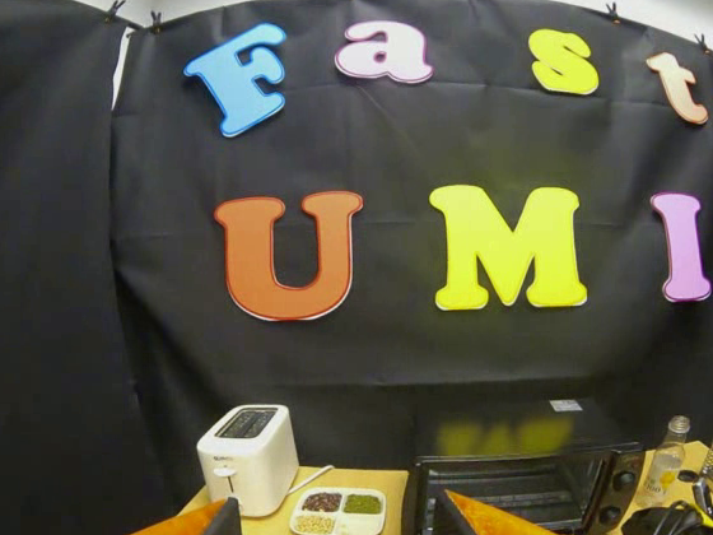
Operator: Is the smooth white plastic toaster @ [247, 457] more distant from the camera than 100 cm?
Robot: no
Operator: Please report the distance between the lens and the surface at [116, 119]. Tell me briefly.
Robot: About 85.5 cm.
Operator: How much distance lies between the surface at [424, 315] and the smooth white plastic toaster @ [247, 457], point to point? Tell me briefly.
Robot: Straight line: 46.5 cm.
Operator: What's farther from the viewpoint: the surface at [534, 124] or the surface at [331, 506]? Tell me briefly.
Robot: I think the surface at [534, 124].
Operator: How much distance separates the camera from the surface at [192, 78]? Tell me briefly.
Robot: Around 89.9 cm.
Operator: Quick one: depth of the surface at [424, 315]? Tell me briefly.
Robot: It's 81.2 cm away.
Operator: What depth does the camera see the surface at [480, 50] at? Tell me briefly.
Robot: Depth: 84.6 cm.
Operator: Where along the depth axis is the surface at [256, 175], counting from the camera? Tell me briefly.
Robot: Somewhere near 87.4 cm.
